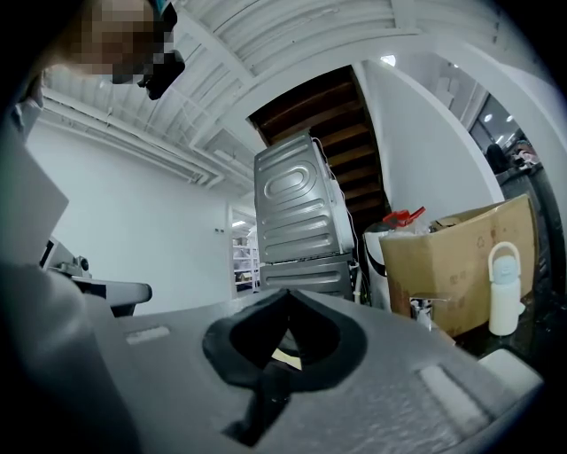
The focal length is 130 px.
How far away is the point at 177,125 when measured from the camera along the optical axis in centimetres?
123.1

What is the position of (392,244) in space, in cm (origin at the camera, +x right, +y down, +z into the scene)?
(46.2, 9.4, 49.0)

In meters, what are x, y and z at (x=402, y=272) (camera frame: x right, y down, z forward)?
(0.438, 0.188, 0.390)

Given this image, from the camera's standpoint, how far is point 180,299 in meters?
1.340

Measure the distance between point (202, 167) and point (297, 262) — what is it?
73.66 inches

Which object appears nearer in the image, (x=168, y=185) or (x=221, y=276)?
(x=168, y=185)

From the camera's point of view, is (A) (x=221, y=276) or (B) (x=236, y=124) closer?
(B) (x=236, y=124)

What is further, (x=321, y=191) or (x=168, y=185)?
(x=168, y=185)

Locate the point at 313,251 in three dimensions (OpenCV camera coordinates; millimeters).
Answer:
(133, 140, 639)

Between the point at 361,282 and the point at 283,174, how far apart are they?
0.748 m

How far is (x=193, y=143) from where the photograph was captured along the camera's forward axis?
129.3 centimetres

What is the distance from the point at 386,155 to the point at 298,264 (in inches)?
73.46

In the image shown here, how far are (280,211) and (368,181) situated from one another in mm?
1676

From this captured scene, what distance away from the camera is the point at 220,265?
205.0cm

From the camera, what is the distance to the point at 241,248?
5246 mm

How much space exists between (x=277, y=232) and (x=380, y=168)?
167.5 cm

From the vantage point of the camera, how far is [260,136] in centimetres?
150.7

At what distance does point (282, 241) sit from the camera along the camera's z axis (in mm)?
732

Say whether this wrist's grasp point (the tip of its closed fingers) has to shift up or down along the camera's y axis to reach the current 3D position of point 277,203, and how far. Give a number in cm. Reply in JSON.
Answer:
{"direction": "up", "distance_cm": 16.9}

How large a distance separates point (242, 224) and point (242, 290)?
8.394 ft

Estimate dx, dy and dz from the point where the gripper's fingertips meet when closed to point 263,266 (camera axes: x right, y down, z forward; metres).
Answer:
(-0.127, 0.207, 0.659)

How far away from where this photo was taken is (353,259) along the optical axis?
22.64 inches

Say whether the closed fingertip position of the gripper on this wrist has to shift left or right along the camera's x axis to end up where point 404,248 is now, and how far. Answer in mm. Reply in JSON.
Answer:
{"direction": "right", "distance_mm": 411}

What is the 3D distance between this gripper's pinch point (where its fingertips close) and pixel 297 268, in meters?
0.584

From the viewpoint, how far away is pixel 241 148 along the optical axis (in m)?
1.818

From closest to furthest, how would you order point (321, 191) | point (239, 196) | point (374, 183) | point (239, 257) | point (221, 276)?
point (321, 191) → point (374, 183) → point (221, 276) → point (239, 196) → point (239, 257)

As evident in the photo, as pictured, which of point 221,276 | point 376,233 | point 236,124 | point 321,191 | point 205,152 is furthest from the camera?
point 221,276
